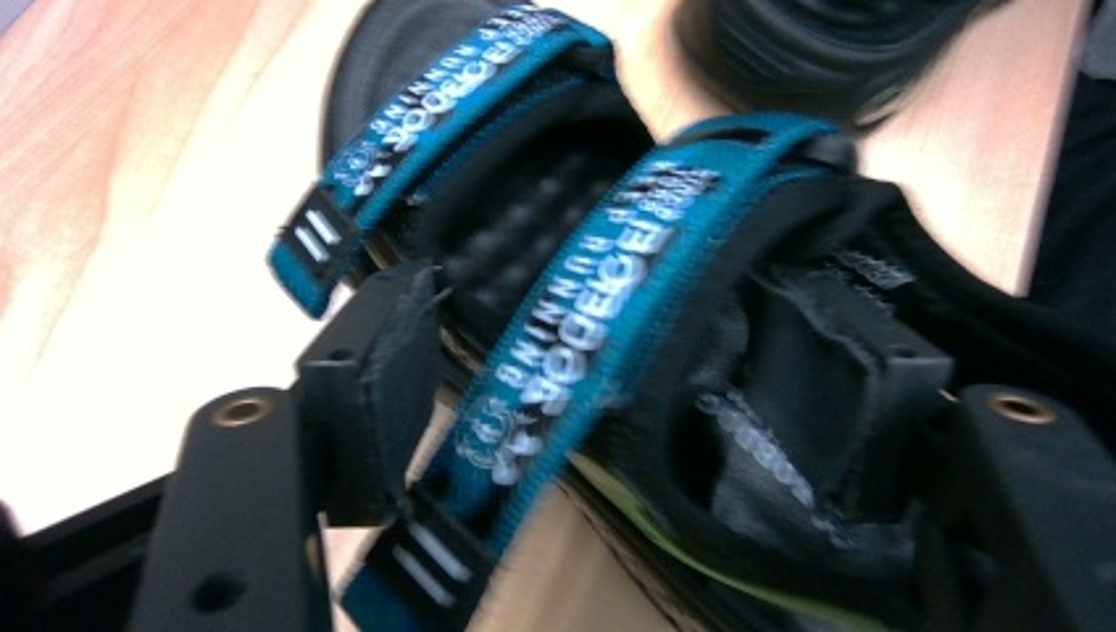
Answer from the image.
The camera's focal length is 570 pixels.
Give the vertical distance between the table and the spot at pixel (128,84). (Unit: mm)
Around 0 mm.
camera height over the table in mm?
Around 145 mm.
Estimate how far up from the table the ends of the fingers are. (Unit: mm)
Around 44 mm.
